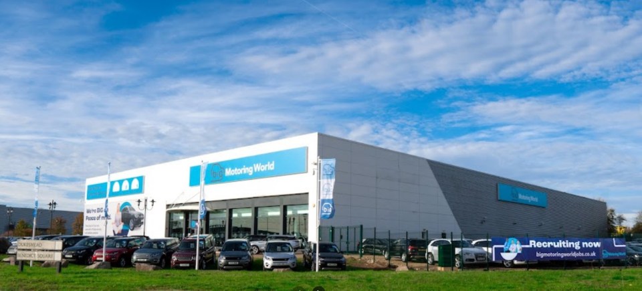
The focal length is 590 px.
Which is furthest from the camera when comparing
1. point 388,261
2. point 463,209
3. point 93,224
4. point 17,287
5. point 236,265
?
point 93,224

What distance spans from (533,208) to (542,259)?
4996cm

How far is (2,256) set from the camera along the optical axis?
1581 inches

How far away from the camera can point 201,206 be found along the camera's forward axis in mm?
31953

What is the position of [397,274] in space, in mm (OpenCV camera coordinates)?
(3158, 5324, 24484)

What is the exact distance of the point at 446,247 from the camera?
30.9 metres

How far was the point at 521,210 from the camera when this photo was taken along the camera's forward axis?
2968 inches

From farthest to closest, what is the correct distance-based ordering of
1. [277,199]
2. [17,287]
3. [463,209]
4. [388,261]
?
[463,209] → [277,199] → [388,261] → [17,287]

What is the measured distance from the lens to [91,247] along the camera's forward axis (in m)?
32.8

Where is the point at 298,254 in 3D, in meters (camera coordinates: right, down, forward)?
(-1.52, 7.38, 40.19)

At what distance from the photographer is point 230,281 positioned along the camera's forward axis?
20.3 meters

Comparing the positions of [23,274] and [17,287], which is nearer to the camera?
[17,287]

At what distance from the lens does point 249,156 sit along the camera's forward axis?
55.0 m

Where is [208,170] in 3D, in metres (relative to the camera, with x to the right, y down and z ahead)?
(-11.37, 2.51, 60.25)

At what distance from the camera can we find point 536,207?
7906cm

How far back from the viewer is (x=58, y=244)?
77.4ft

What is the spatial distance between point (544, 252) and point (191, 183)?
39115 mm

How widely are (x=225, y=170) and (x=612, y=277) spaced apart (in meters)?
40.1

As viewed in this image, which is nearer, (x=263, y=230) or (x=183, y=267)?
(x=183, y=267)

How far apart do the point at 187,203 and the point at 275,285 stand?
1753 inches

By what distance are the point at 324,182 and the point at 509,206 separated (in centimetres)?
4841

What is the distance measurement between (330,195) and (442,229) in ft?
107

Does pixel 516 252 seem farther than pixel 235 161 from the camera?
No
